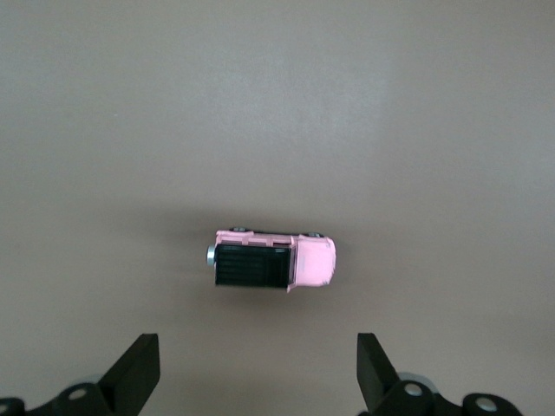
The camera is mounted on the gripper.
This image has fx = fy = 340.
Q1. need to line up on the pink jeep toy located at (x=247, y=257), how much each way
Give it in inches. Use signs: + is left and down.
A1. (0.8, -0.1)

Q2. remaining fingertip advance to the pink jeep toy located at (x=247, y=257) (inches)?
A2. 6.4

